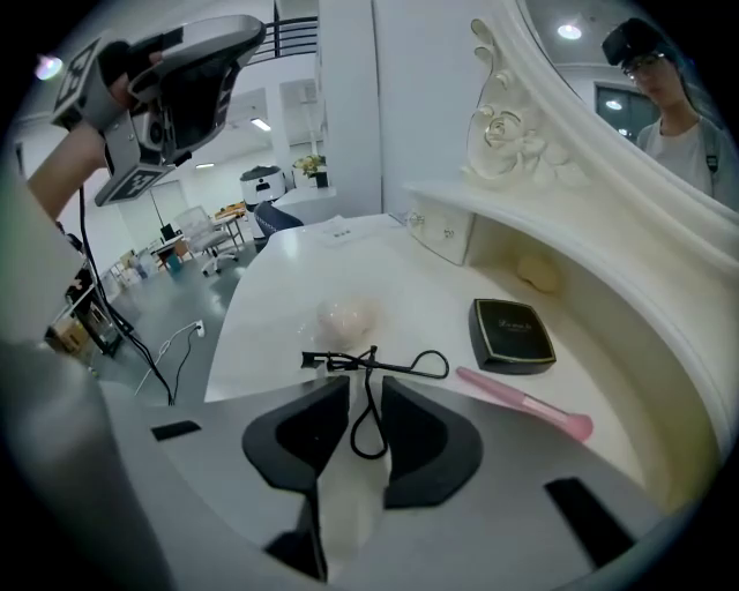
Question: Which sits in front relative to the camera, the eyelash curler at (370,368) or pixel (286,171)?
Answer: The eyelash curler at (370,368)

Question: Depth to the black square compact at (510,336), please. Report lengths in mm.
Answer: About 112 mm

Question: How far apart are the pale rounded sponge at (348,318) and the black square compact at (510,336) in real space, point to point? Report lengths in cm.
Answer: About 13.1 cm

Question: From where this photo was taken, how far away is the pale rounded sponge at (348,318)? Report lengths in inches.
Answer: About 5.5 in

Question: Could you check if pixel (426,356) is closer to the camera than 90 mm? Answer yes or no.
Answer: No

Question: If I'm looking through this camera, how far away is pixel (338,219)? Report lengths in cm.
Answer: About 41.0 cm

